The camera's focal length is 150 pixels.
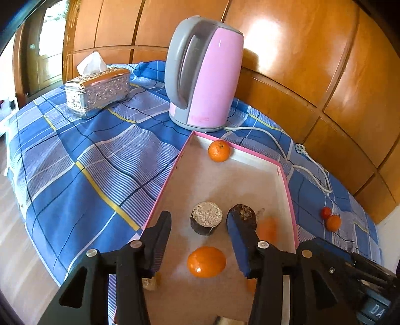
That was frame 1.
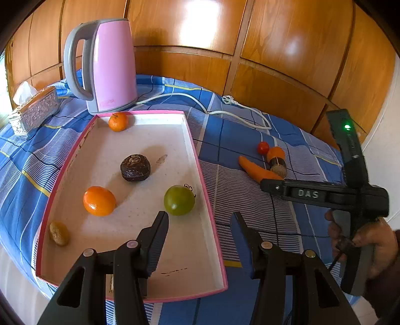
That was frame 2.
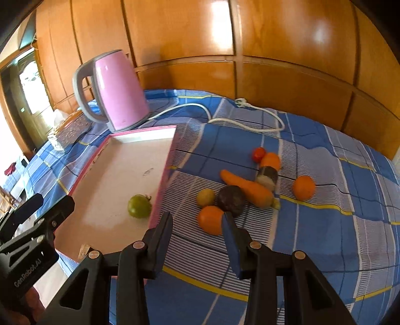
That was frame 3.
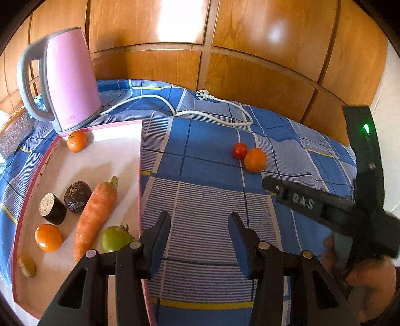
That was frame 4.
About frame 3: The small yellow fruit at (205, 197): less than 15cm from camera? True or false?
false
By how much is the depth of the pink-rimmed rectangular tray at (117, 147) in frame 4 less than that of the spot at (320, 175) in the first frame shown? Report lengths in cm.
14.0cm
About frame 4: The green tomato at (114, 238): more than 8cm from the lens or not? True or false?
true
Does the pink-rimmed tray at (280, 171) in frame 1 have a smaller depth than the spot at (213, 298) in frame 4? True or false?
false
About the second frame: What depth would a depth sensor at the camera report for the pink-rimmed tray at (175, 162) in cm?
22.4cm
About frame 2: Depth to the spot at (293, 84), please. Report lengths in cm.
37.4cm
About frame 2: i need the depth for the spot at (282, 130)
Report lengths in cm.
40.0cm
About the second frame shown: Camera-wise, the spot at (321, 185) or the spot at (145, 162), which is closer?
the spot at (321, 185)
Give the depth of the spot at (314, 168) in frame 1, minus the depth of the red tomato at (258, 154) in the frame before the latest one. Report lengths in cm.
11.5cm
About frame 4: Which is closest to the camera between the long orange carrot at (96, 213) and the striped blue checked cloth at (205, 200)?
the long orange carrot
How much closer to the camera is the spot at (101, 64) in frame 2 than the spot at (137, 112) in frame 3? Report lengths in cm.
17.3cm
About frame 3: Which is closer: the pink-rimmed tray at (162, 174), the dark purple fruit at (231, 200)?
the dark purple fruit
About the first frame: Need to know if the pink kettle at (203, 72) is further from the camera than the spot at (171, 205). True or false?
true
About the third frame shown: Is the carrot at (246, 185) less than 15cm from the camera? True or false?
false
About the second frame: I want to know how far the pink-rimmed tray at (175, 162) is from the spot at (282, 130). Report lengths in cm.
35.4cm
